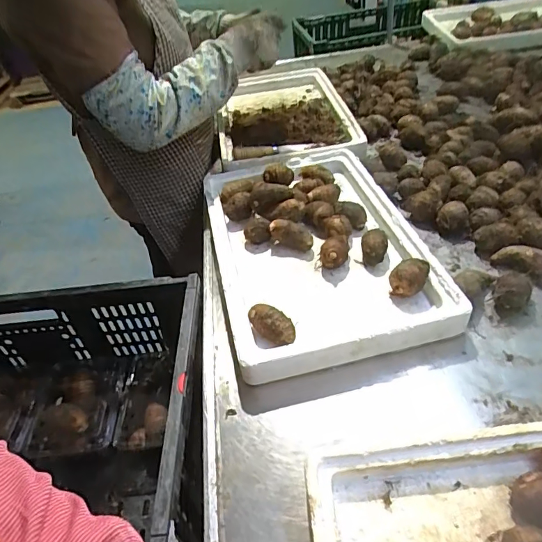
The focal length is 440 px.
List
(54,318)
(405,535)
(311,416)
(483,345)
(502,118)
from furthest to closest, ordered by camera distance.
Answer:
(502,118)
(54,318)
(483,345)
(311,416)
(405,535)

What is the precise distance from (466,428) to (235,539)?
27.0 centimetres

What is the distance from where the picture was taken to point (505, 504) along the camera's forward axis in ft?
1.35

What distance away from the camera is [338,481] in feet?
1.43

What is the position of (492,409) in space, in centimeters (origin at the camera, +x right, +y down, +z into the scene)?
(25.2, 15.7, 50.0)

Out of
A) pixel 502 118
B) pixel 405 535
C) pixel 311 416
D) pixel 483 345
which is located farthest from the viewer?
pixel 502 118

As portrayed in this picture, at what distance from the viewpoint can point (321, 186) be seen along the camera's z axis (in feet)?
2.60

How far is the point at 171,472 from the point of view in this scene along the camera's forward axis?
458mm

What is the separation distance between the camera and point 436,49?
138.1cm

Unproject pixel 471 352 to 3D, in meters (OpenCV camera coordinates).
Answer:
(0.251, 0.103, 0.553)

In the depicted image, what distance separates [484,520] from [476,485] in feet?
0.11

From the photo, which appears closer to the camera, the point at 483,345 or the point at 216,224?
the point at 483,345

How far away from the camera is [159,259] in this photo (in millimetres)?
1097

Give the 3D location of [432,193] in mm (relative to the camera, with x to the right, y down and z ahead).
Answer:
(285, -137, 776)

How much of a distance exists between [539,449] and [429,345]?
0.561 feet

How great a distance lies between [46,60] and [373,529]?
2.729 ft

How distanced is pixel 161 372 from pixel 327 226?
1.311ft

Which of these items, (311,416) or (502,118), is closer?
(311,416)

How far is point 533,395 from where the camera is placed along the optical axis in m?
0.51

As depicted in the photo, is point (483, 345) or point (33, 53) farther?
point (33, 53)

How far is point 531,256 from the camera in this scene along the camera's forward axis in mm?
640

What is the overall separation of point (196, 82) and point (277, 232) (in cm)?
31.6

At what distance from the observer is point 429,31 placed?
145.4 centimetres
